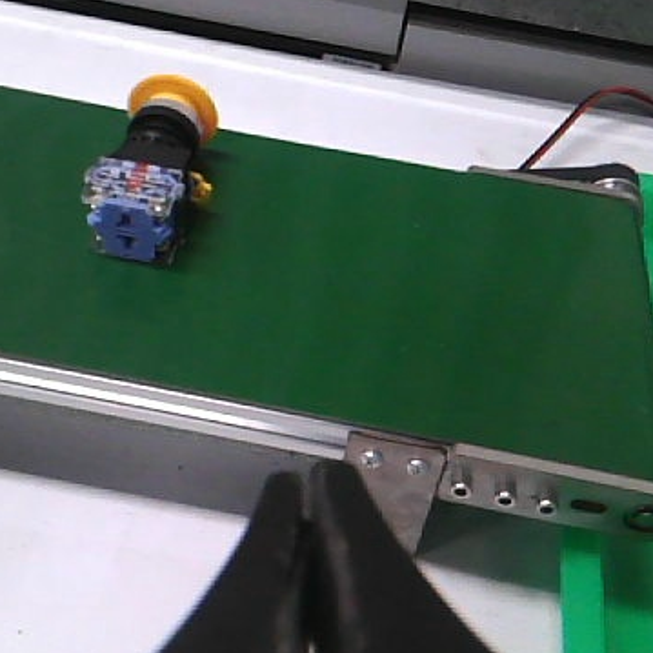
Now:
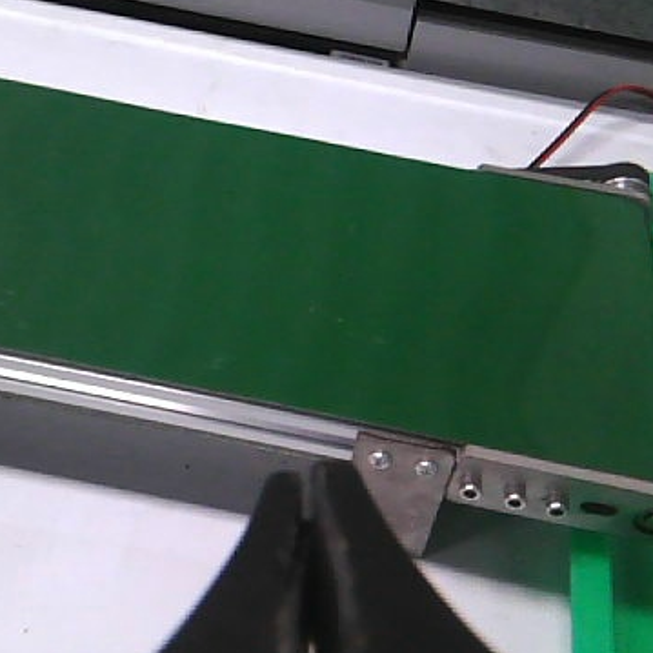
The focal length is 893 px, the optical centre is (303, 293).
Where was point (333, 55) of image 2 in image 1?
[325, 59]
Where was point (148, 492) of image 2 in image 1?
[142, 493]
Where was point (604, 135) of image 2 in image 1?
[594, 137]
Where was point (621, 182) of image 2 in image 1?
[610, 183]
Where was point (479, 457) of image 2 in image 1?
[469, 455]
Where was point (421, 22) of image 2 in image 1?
[411, 26]
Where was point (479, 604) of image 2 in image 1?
[473, 603]
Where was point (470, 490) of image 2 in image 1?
[460, 488]
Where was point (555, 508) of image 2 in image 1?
[545, 506]
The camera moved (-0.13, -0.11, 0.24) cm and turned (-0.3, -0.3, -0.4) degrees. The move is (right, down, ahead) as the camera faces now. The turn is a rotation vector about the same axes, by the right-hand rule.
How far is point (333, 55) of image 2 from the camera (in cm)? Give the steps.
Same point in image 1: (325, 59)
Lens distortion: small
Corrected for the turn = (325, 59) rotated by (0.3, 0.3, 0.4) degrees = (331, 54)
Disparity in x = 331 - 333 = -2 px, too small to triangulate
Depth ~ 58.1 cm
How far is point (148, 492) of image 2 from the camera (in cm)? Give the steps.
Same point in image 1: (142, 493)
Lens distortion: small
Corrected for the turn = (142, 493) rotated by (0.3, 0.3, 0.4) degrees = (146, 487)
Disparity in y = 487 - 492 = -5 px, too small to triangulate
Depth ~ 35.3 cm
